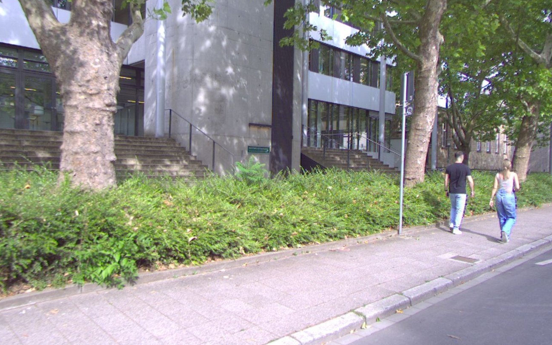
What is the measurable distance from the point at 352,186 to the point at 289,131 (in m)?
9.10

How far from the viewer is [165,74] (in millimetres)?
15766

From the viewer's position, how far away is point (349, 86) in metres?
30.4

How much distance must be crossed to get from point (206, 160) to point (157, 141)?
2.08 metres

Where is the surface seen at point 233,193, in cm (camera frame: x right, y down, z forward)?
(-74, 35, 721)

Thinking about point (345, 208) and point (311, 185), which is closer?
point (345, 208)

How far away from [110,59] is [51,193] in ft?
6.05

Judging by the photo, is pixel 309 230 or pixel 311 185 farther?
pixel 311 185

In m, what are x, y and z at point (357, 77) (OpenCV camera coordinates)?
(5.87, -6.65, 31.57)

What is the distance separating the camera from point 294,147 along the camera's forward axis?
18.9 metres

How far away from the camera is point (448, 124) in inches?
1966

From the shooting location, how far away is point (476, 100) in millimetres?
42257

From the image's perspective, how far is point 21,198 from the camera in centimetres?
384

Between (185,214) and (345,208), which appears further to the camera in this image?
(345,208)

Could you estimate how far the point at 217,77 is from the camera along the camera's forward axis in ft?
51.2

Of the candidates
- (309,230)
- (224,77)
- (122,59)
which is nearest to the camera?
(122,59)

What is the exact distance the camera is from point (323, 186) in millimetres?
9429

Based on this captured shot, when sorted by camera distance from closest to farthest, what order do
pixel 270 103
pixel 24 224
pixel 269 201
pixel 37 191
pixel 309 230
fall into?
pixel 24 224, pixel 37 191, pixel 309 230, pixel 269 201, pixel 270 103

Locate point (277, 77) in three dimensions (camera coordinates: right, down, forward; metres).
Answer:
(0.06, -3.87, 18.00)

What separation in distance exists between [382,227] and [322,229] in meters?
1.86

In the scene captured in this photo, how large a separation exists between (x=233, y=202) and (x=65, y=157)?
2.99m

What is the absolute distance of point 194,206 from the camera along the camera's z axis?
5.89 meters

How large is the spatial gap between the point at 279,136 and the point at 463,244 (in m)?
10.8
